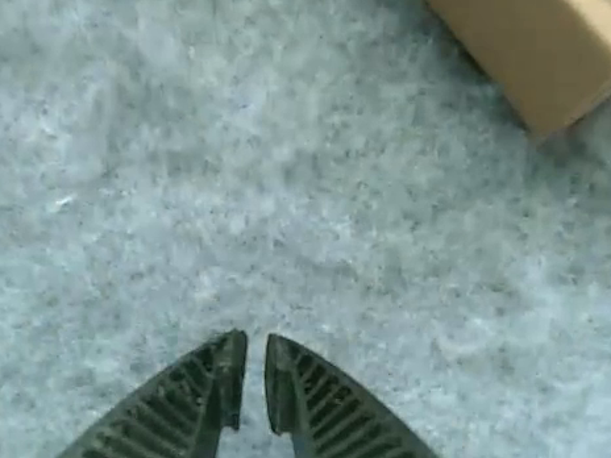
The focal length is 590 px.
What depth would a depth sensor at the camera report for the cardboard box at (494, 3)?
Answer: 12.2 centimeters
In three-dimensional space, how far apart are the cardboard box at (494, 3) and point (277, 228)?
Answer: 6.7 centimeters
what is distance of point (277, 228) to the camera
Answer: 14.1 centimeters
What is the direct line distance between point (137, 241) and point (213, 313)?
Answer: 2.5 centimeters
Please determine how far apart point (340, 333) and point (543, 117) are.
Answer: 6.6 centimeters
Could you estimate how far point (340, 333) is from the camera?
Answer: 13.7 centimeters
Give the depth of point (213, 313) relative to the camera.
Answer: 13.8 centimeters
